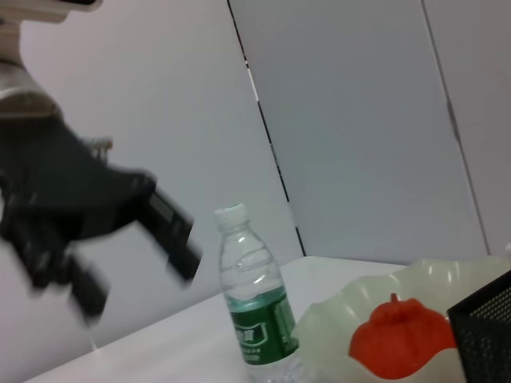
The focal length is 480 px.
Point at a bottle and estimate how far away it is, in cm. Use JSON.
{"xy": [253, 304], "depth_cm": 45.7}
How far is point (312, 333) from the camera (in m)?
0.456
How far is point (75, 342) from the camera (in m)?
0.774
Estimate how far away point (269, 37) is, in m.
0.831
